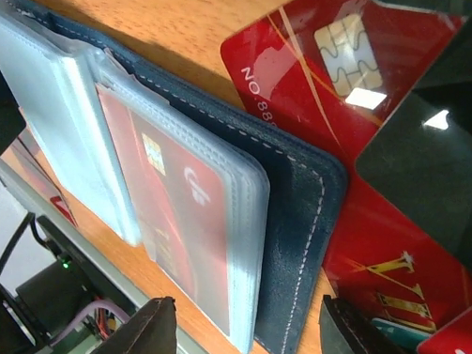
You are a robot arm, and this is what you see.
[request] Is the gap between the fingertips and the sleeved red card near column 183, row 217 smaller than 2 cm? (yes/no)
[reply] no
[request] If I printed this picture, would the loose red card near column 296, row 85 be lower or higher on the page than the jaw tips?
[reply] higher
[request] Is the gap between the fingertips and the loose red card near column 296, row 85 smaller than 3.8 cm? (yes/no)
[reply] no
